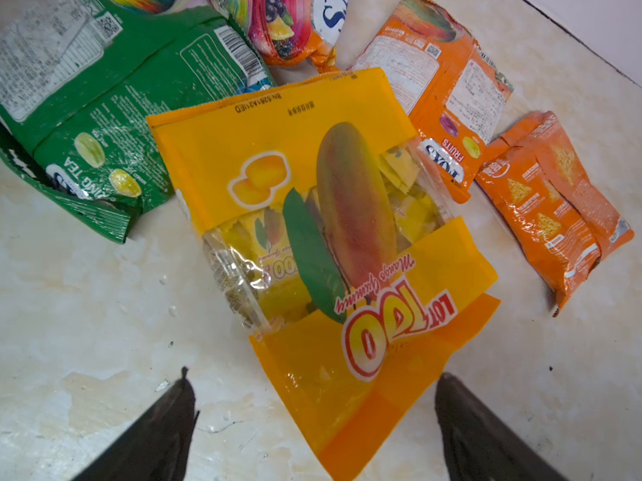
Operator: Please identify which of point [179, 467] and the orange chip packet seen at [551, 209] is nearest the camera.
Robot: point [179, 467]
Operator: Estimate how far from the lens the green packet seen at [96, 112] is. In mm, please.
Robot: 146 mm
Operator: Pick the farther one: point [588, 101] or the yellow mango packet seen at [328, 234].
Robot: point [588, 101]
Operator: How far is point [622, 140] from me, looking through this camera in mm?
Robot: 326 mm
